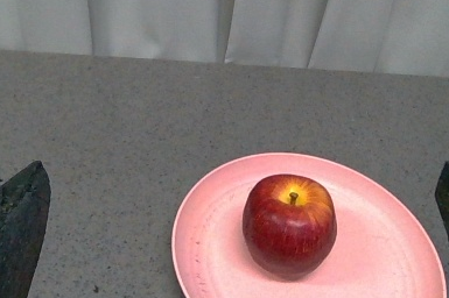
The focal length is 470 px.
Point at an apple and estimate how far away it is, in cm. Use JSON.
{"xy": [287, 213], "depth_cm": 36.0}
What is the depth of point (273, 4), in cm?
64.7
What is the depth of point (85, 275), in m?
0.391
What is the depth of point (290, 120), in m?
0.594
